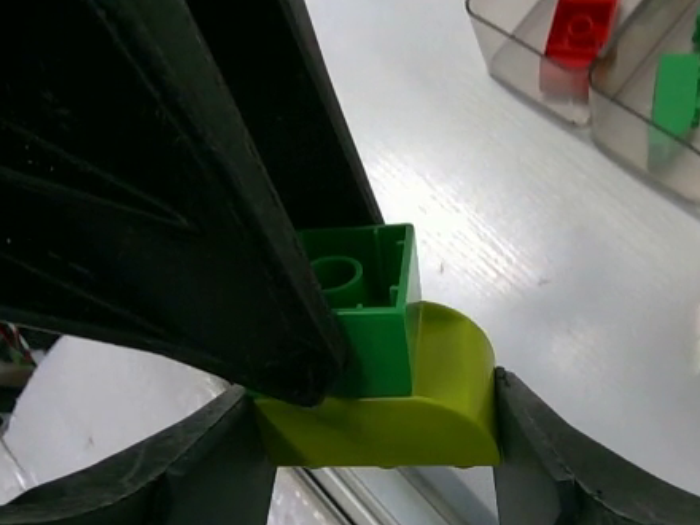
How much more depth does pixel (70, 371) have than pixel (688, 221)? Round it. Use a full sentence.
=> The camera's distance to pixel (70, 371) is greater than its distance to pixel (688, 221) by 12 cm.
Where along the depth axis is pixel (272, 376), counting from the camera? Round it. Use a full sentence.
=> The estimated depth of pixel (272, 376) from the camera is 11 cm.
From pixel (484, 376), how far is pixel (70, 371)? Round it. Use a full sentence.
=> The distance separating pixel (484, 376) and pixel (70, 371) is roughly 37 cm.
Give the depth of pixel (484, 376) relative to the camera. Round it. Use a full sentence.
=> The distance between the lens and pixel (484, 376) is 13 cm.
